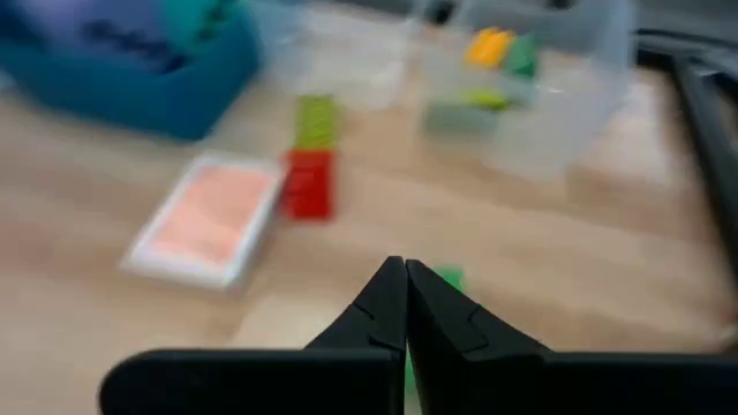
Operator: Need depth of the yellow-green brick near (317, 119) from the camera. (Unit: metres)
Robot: 0.312 m
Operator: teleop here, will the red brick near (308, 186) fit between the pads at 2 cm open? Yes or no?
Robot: no
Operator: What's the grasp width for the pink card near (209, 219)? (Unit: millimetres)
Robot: 69 mm
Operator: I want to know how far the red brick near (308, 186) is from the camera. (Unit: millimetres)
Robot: 243 mm
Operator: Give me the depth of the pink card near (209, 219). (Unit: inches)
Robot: 9.3 in
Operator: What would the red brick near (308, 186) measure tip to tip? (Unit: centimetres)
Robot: 4.6 cm
